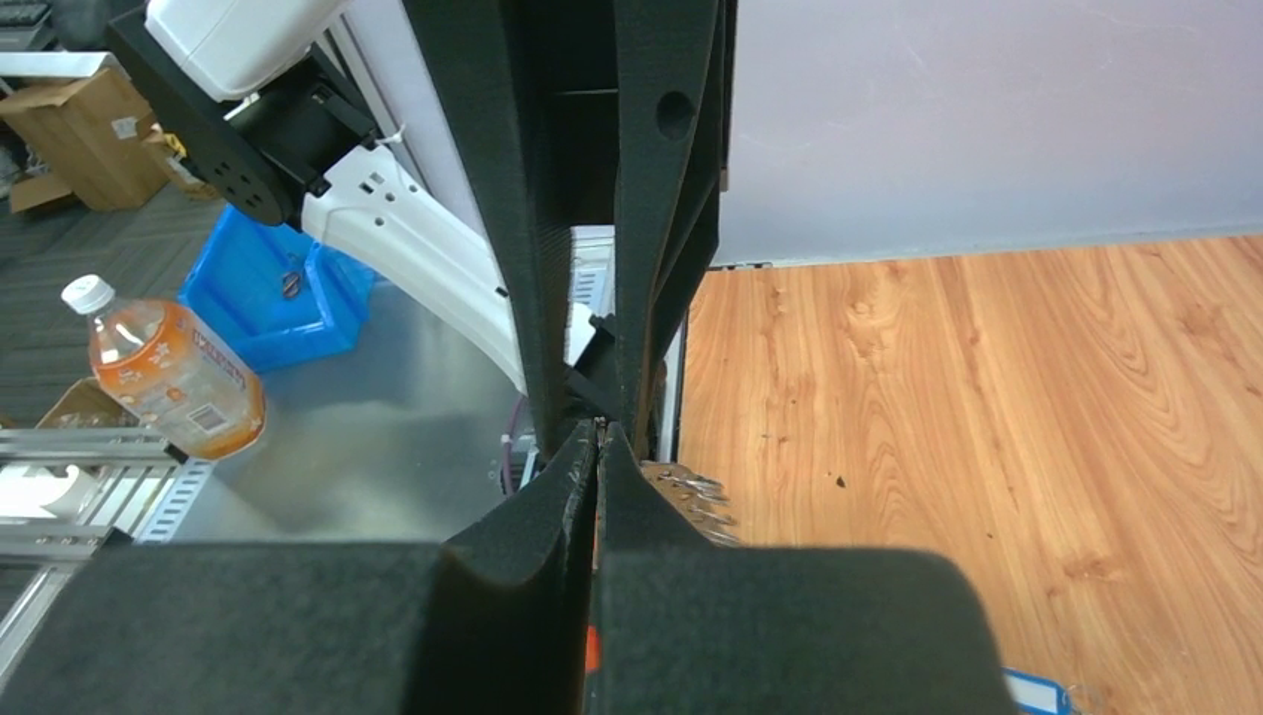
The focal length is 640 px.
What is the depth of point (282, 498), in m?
0.599
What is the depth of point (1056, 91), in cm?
56.6
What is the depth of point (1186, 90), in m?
0.552
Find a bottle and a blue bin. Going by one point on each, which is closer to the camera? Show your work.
Bottle: pixel (173, 388), depth ≈ 56.5 cm
Blue bin: pixel (283, 298), depth ≈ 80.0 cm
Depths: 56.5 < 80.0
Closer: bottle
